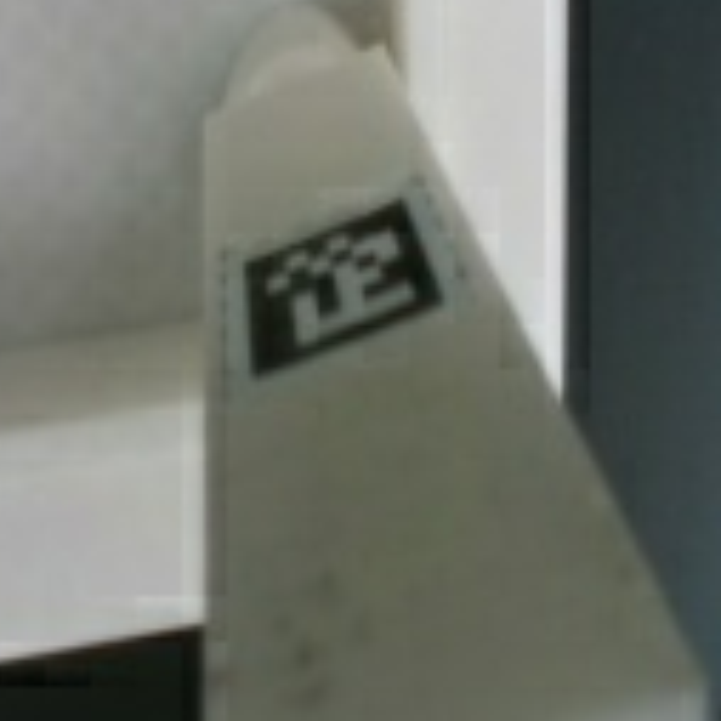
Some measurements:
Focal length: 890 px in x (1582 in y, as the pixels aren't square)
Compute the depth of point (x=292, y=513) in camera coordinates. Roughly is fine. The depth is 8 cm.
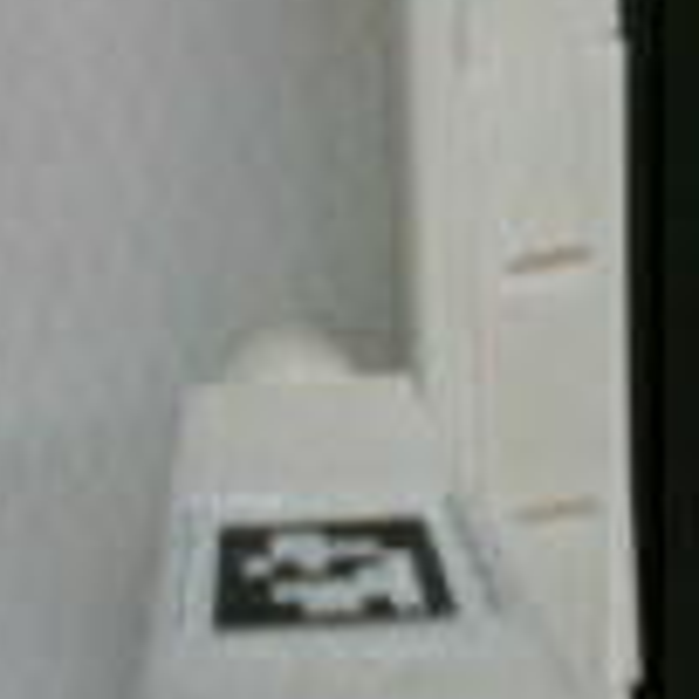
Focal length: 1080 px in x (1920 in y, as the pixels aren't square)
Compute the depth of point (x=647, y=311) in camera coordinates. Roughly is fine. The depth is 18 cm.
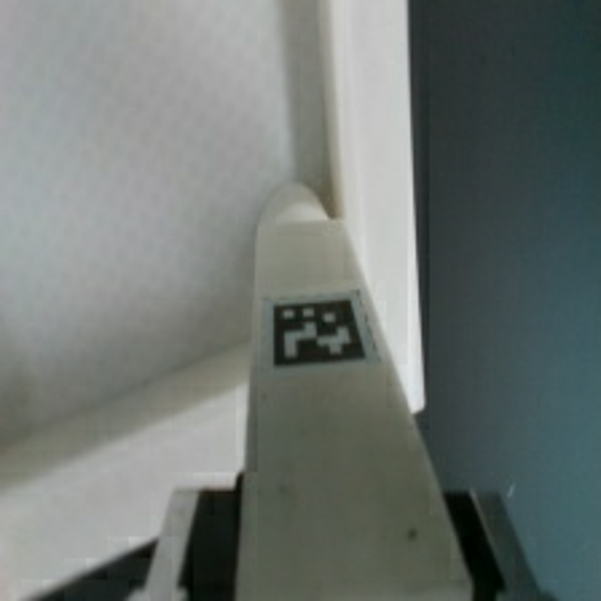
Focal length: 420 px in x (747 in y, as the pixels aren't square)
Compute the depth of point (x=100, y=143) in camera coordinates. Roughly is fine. The depth is 17 cm.
